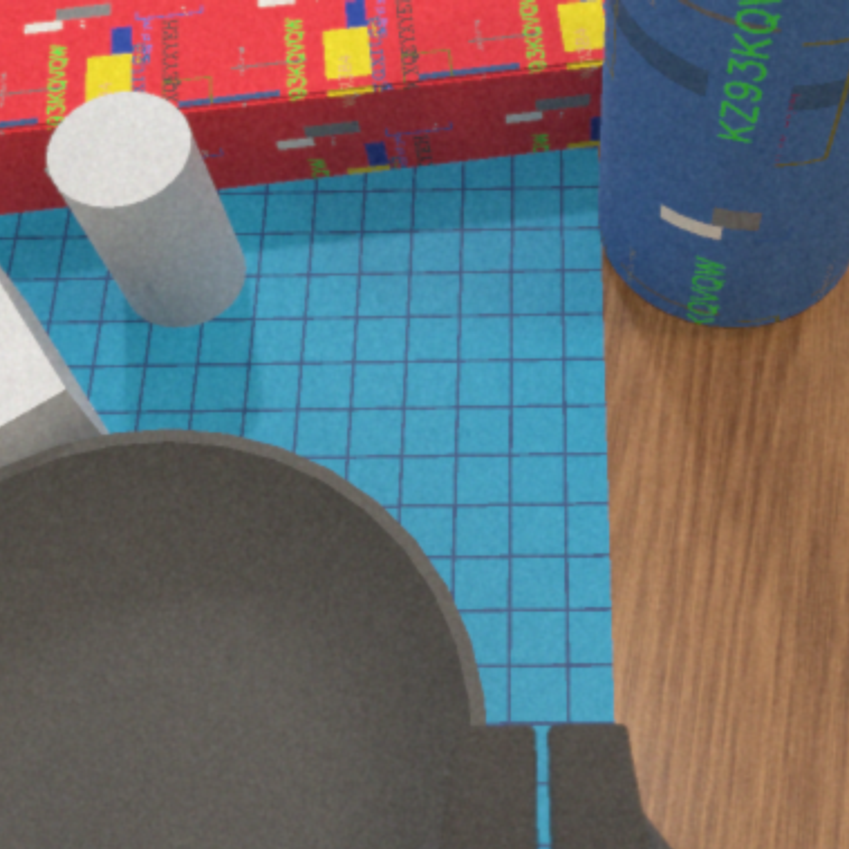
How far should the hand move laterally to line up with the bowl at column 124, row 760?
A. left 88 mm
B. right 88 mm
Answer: A
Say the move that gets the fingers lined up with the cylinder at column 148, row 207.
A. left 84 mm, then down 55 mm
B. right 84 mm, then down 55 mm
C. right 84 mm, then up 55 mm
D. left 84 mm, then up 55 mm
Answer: D
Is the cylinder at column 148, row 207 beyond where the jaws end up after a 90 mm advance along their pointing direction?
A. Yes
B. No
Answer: A
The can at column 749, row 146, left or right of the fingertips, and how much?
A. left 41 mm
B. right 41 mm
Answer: B
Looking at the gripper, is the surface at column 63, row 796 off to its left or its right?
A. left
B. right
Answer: A
